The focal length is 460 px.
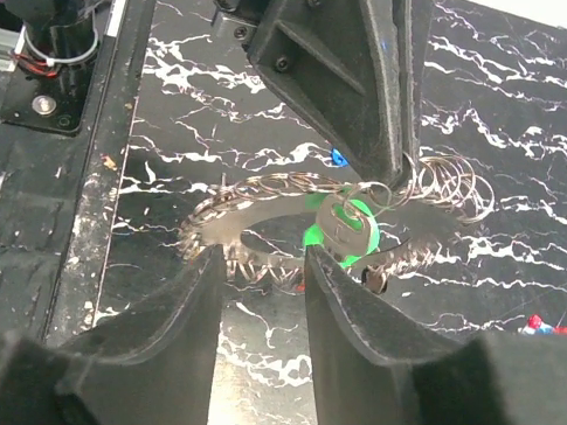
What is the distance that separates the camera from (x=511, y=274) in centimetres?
52.0

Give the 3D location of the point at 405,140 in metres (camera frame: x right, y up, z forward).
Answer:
(0.043, 0.025, 0.163)

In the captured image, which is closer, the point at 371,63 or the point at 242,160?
the point at 371,63

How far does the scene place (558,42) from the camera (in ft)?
2.35

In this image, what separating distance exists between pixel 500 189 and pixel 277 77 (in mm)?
454

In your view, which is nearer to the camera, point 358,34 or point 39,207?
point 358,34

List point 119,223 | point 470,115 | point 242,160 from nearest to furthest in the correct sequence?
1. point 119,223
2. point 242,160
3. point 470,115

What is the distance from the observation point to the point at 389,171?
0.16 m

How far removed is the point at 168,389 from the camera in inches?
2.66

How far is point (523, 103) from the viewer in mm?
634

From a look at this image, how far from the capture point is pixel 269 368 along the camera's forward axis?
400 mm

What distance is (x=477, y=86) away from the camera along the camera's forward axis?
61.7cm

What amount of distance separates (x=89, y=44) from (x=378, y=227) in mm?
373

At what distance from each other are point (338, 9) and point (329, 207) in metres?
0.08

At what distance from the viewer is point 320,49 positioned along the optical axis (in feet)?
0.58

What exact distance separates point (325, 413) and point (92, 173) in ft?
1.26

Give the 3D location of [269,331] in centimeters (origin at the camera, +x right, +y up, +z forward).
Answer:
(-1.3, -10.5, 41.2)

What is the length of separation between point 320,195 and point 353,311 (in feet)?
0.28

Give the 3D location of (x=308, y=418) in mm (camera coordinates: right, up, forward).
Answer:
(21, -175, 395)

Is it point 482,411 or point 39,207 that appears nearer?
point 482,411

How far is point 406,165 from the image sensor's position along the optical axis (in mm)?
164

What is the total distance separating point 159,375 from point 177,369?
0.036ft

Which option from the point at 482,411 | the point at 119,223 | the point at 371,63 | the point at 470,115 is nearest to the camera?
the point at 482,411
